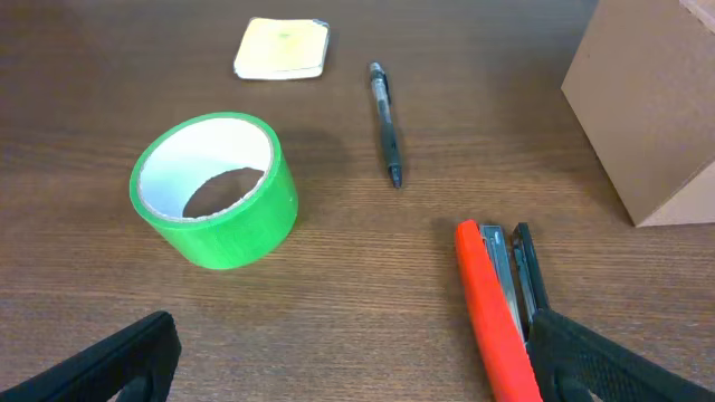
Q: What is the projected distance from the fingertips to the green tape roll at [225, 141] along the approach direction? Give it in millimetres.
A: 167 millimetres
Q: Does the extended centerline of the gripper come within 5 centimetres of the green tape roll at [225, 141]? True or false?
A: false
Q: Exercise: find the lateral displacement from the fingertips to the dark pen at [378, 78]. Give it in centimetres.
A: right by 1.7 centimetres
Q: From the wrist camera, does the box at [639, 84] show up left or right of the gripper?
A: right
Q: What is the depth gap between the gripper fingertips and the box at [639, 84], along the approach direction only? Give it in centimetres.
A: 14.8 centimetres
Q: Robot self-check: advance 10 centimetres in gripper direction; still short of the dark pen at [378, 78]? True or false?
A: true
